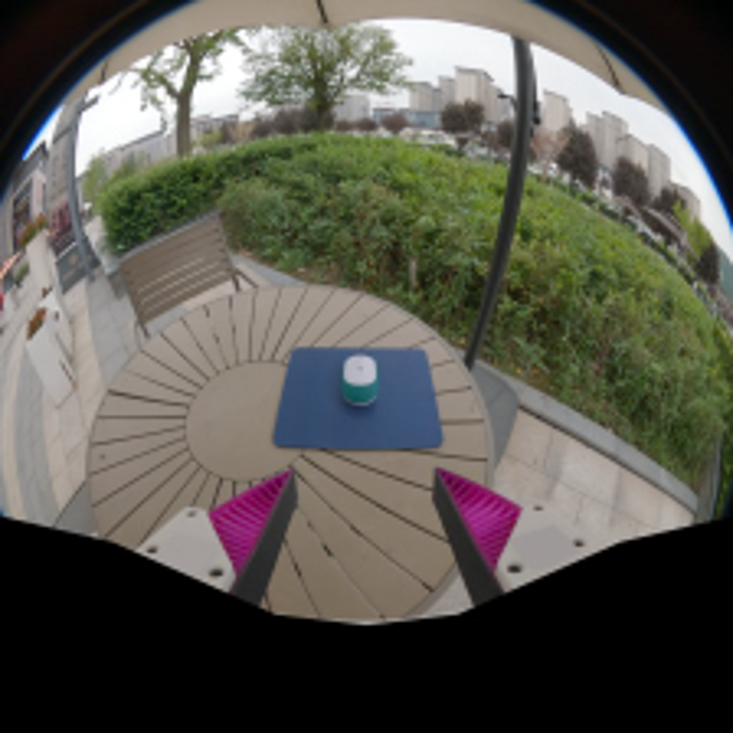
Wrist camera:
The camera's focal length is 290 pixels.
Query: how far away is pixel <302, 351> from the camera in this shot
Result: 538 mm
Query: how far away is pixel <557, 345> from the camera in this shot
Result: 1332 mm
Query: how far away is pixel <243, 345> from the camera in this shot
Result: 553 mm
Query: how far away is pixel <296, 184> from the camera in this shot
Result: 2093 mm
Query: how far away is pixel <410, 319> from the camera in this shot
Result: 624 mm
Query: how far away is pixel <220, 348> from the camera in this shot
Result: 547 mm
